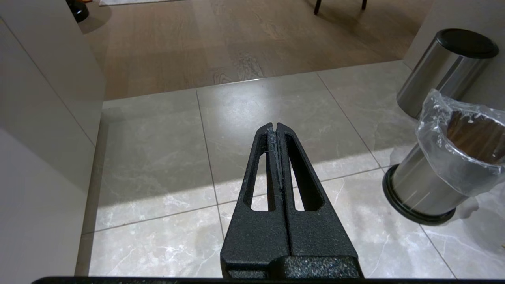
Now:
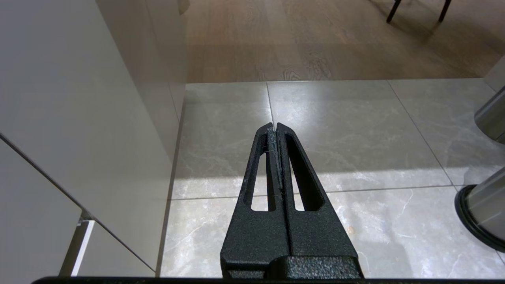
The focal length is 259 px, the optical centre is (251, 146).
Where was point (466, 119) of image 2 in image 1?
[390, 101]
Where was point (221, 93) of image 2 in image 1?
[148, 106]
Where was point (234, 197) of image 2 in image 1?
[164, 216]
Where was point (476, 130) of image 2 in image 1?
[399, 110]
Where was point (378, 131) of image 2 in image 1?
[310, 124]
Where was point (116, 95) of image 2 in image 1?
out of view
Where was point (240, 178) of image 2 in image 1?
[171, 194]
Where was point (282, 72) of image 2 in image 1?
[212, 76]
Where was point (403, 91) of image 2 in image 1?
[331, 81]
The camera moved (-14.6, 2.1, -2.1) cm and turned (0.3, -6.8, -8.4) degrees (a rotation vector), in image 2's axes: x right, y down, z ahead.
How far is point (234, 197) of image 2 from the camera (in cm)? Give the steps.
In image 1: (164, 216)
Lens distortion: small
With the camera's turn undone = (164, 216) rotated by (-0.3, 6.8, 8.4) degrees = (188, 204)
Disparity in x = 188 − 234 = -46 px
Pixels from centre = 188 − 251 = -63 px
Depth = (focal length × move right − pixels from centre × move ahead) / disparity = (259 × (-14.6) − (-63) × (-2.1)) / (-46) = (-3781.4 − 132.3) / (-46) = -3913.7 / (-46) = 85.1 cm
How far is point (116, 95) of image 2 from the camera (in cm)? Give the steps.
In image 1: out of view, so can't triangulate
Depth by eye ≈ 43.3 cm
